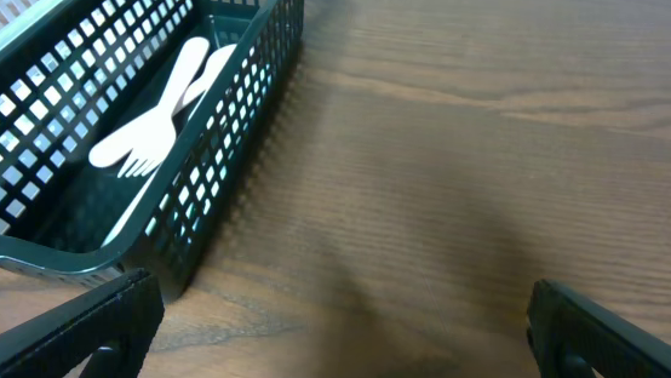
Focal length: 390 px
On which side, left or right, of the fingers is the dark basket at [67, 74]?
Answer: Left.
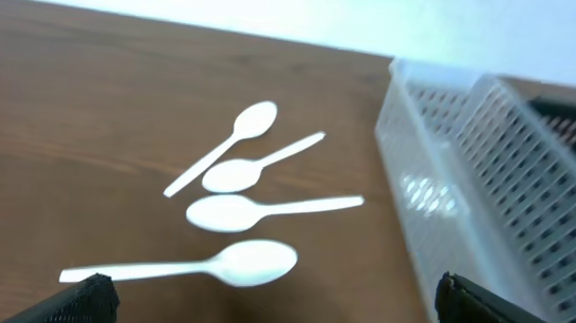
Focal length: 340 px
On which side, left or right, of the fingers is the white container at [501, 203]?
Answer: Right.
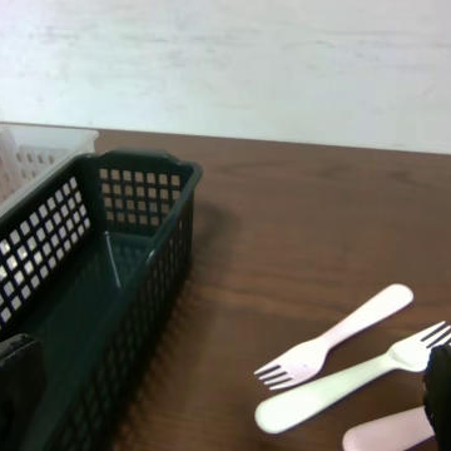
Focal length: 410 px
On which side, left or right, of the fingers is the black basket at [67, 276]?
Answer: Left.
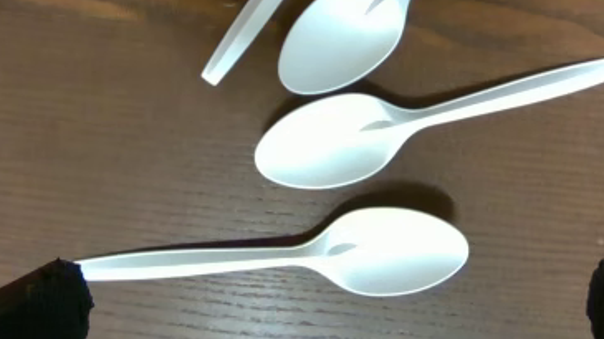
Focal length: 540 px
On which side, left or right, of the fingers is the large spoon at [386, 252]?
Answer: Right.
